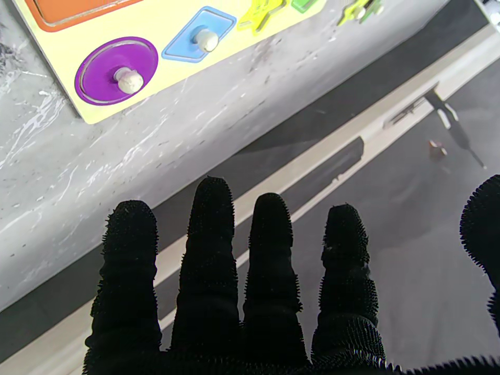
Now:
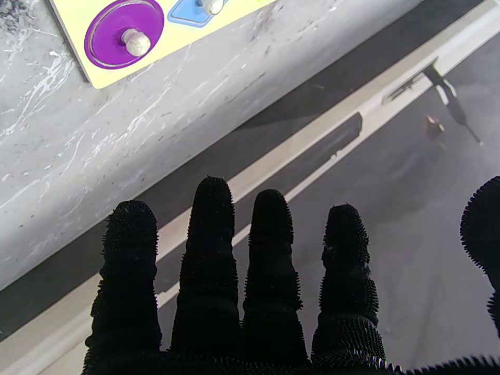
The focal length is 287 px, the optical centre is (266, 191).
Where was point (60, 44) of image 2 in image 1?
[50, 84]
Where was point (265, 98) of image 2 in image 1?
[266, 123]
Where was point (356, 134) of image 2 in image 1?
[357, 158]
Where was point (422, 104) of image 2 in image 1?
[424, 128]
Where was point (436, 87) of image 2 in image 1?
[438, 111]
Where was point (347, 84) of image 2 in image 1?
[348, 109]
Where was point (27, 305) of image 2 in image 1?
[18, 333]
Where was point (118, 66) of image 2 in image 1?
[111, 102]
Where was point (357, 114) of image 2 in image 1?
[358, 138]
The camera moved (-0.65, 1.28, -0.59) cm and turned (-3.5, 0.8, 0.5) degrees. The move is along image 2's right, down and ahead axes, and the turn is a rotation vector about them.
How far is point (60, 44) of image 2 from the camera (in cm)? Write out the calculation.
Same point in image 1: (50, 84)
Lens distortion: small
Without the rotation = (50, 84) rotated by (3.5, -0.8, -0.5) degrees = (37, 64)
Parallax in x = 37 - 60 = -23 px
Pixels from centre = 37 - 266 = -229 px
Depth = (focal length * move right - pixels from centre * move ahead) / parallax = (287 * (-0.65) - (-229) * (-0.59)) / (-23) = (-186.55 - 135.11) / (-23) = -321.66 / (-23) = 14.0 cm
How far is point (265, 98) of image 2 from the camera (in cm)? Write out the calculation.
Same point in image 1: (266, 123)
Lens distortion: small
Without the rotation = (266, 123) rotated by (3.5, -0.8, -0.5) degrees = (261, 104)
Parallax in y = 104 - 98 = 6 px, too small to triangulate
Depth ~ 51.6 cm
